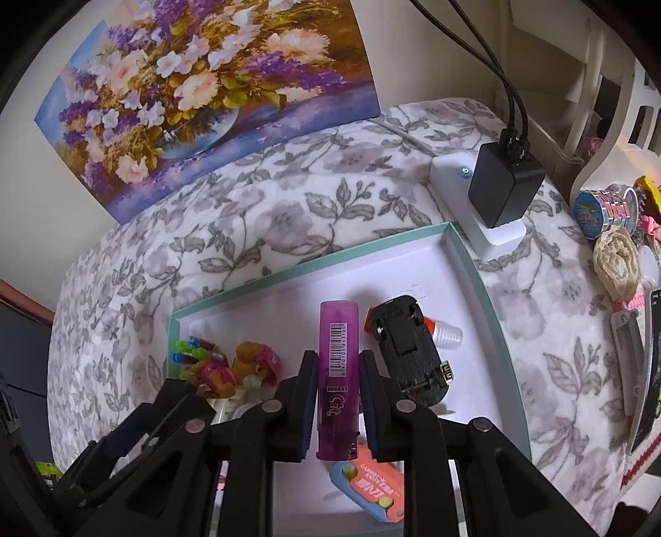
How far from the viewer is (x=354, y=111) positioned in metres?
0.304

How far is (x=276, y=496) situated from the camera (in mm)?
166

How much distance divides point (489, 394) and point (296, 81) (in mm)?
417

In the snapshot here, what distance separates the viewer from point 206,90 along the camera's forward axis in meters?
0.243

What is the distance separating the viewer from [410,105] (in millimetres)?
310

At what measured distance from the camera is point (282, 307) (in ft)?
0.757

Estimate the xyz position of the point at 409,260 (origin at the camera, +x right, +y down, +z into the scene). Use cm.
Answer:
(6.6, -2.7, 21.8)

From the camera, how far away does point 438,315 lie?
0.194 m

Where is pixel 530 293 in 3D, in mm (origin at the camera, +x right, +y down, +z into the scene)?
(175, 3, 179)

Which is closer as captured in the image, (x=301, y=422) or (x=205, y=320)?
(x=301, y=422)

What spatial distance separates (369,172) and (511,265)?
183mm

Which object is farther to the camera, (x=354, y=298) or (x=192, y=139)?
(x=192, y=139)

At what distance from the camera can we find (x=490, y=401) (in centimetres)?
15.7

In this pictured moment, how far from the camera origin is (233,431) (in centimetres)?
6.9

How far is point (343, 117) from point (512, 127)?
0.272m

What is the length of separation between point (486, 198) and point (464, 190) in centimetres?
4.0
